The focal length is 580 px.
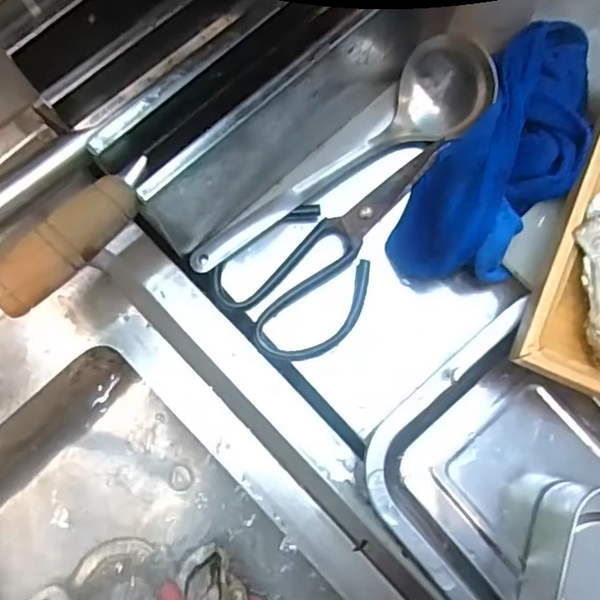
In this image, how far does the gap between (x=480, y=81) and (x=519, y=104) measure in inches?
1.18

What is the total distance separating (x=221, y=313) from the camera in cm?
39.7

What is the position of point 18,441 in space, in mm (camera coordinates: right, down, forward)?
(-223, 112, 463)

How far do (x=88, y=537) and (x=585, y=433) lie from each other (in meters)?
0.407

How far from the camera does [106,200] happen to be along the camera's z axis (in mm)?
305

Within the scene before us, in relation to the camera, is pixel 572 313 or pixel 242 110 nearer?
pixel 242 110

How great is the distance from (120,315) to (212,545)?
21.2cm

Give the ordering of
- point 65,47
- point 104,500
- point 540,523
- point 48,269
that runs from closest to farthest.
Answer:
1. point 48,269
2. point 65,47
3. point 540,523
4. point 104,500

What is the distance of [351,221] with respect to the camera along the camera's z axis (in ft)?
1.308

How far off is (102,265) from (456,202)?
0.795ft

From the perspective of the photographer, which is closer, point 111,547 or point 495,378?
point 495,378

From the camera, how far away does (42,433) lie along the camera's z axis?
486 mm

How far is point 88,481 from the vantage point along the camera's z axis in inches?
19.84

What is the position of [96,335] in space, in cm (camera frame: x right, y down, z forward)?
(-14.0, 2.4, 40.1)

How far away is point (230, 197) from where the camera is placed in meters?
0.400

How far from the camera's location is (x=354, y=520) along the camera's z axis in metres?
0.380

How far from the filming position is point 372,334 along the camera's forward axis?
1.673 feet

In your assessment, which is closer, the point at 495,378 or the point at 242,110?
the point at 242,110

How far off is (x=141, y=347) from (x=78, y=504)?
19.2cm

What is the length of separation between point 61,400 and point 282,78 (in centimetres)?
30.2

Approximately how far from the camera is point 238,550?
1.568ft

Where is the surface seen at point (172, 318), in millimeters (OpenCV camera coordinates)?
(-87, 13, 400)

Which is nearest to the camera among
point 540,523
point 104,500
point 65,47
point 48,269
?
point 48,269
